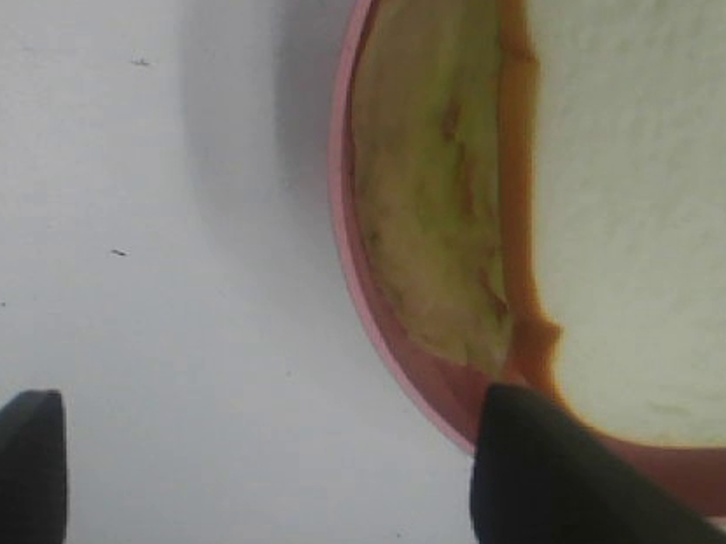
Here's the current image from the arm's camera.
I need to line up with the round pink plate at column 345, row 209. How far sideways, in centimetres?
2.0 to the right
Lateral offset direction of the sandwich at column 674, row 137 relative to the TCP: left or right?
right
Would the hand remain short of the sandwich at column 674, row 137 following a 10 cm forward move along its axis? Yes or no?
no
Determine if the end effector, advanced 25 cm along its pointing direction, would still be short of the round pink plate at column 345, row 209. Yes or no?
no
